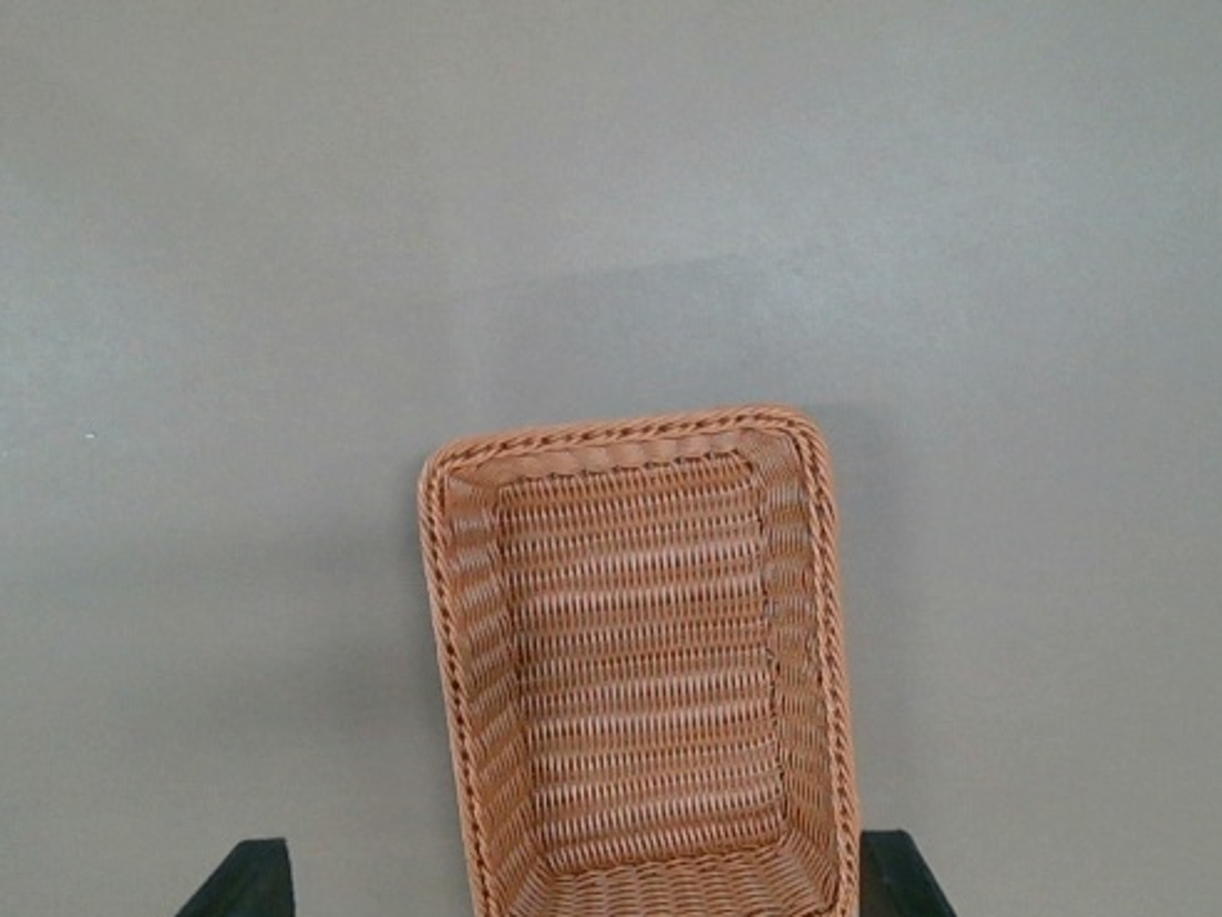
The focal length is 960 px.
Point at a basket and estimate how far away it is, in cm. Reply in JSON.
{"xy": [632, 577], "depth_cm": 63.1}
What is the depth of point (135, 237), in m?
0.609
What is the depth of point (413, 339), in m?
0.615
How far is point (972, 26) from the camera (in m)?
0.583
